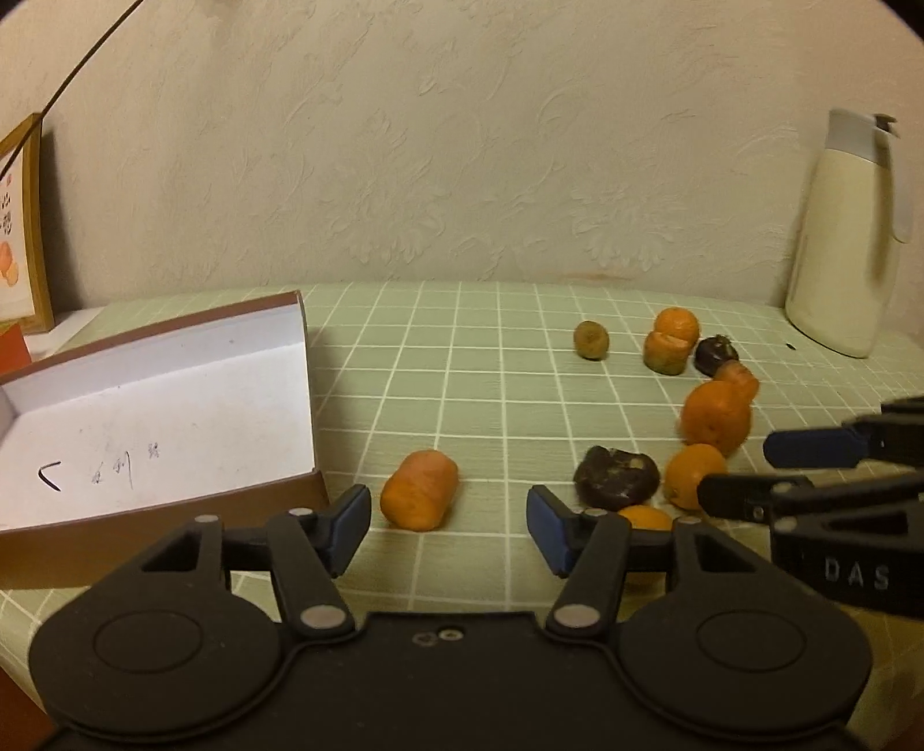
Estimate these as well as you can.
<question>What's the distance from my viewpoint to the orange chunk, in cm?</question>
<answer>17.8 cm</answer>
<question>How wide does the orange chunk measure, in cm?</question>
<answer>3.0 cm</answer>
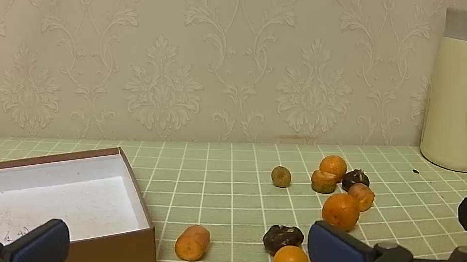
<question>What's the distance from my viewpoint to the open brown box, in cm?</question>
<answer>44.8 cm</answer>
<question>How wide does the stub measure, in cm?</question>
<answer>3.1 cm</answer>
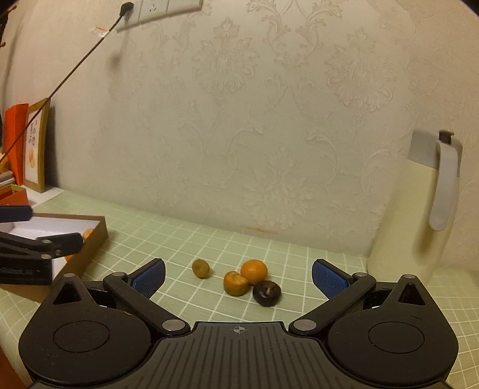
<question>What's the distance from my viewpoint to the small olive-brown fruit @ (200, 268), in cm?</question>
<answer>32.1 cm</answer>
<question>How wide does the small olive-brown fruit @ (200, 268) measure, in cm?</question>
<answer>2.9 cm</answer>
